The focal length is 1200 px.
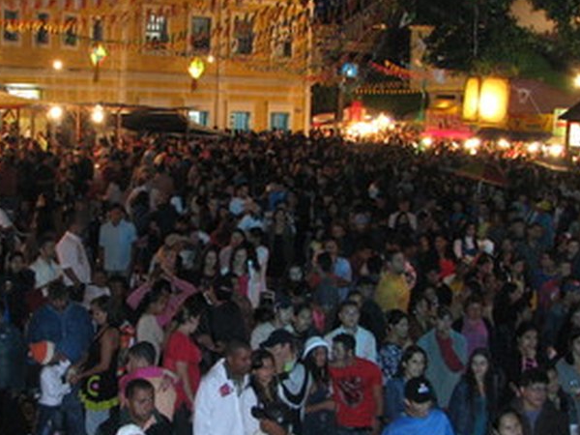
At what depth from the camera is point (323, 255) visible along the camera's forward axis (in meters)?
11.9

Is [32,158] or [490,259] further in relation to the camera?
[32,158]

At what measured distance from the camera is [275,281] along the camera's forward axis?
1476 centimetres

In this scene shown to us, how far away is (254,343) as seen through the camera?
31.4 ft

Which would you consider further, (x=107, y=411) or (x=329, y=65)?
(x=329, y=65)

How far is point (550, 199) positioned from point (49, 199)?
27.9 ft

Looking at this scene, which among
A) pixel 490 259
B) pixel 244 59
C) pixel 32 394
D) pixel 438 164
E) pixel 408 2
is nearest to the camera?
pixel 32 394

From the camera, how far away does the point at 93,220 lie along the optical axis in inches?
667

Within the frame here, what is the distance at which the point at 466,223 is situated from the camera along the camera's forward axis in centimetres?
1563

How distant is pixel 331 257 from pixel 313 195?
8175mm

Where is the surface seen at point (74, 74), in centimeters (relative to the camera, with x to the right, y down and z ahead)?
(-823, -547, 4549)

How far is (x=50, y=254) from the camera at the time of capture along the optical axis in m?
11.7

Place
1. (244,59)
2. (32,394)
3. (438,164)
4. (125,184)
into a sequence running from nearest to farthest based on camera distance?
(32,394) → (125,184) → (438,164) → (244,59)

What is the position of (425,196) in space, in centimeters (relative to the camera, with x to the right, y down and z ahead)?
(234, -36, 2098)

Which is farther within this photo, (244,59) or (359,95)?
(359,95)

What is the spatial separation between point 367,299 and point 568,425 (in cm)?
306

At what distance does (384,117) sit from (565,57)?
4066 cm

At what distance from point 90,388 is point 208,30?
1552 inches

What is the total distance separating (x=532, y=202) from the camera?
65.5ft

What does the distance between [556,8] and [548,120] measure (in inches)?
1071

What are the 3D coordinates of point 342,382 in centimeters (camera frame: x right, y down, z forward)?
(37, 117, 854)

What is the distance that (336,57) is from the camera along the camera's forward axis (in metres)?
47.1

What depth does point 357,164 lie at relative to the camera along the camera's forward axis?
1075 inches
